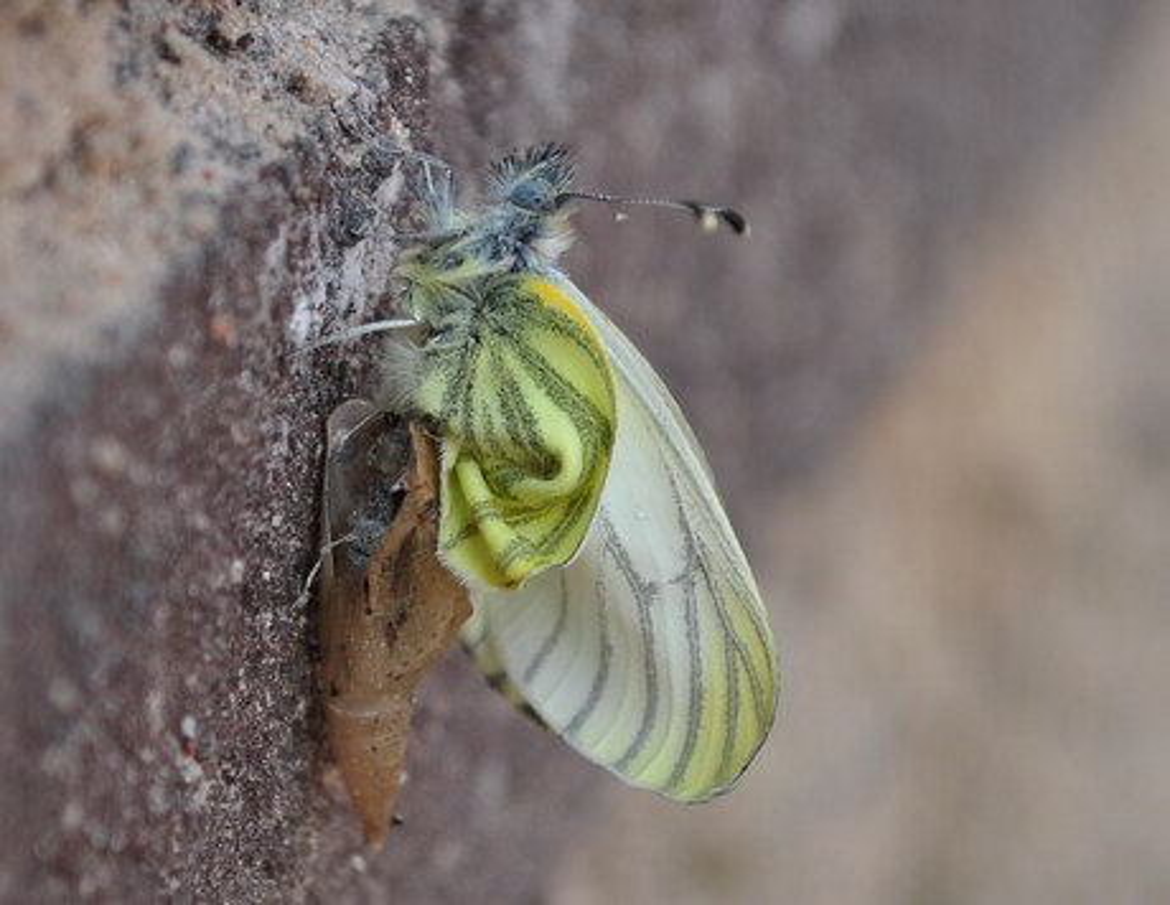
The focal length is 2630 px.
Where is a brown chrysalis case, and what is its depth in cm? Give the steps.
Pixel: (377, 598)
Endpoints: (377, 410), (377, 842)
Size in pixels = 842 - 410 = 432 px
Real size ≈ 1.9 cm
Distance from the camera = focal length · real size / size in pixels = 2630 · 1.9 / 432 = 11.6 cm
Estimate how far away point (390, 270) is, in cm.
11.9
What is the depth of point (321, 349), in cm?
11.3
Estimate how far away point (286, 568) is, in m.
0.11
